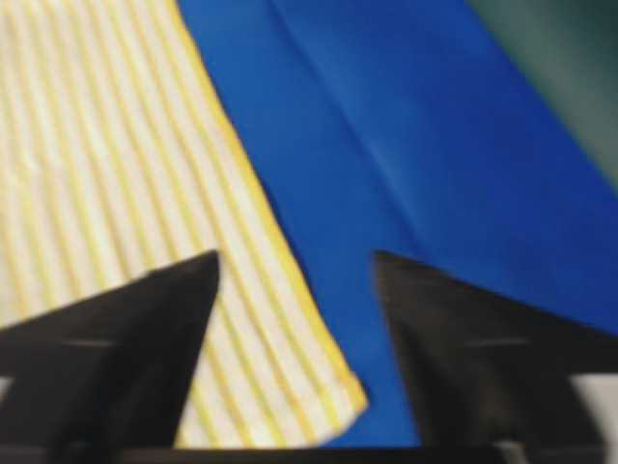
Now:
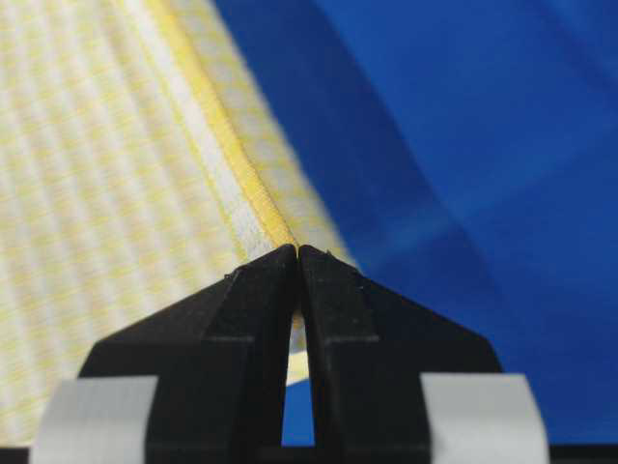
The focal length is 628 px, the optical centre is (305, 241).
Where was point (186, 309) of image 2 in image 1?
on the gripper
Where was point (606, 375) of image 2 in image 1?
out of view
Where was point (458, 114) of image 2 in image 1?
[329, 302]
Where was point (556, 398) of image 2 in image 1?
out of view
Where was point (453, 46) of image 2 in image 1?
[329, 247]
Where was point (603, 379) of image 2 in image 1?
out of view
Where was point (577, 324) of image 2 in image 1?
out of view
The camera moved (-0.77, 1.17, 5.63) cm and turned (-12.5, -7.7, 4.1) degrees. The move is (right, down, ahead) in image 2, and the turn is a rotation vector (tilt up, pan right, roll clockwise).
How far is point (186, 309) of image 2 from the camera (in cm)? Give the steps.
Same point in image 1: it moves with the camera, so can't triangulate
Depth by eye ~ 9.9 cm
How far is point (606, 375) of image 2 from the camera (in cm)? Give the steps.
Same point in image 1: out of view, so can't triangulate
Depth by eye ~ 22.2 cm
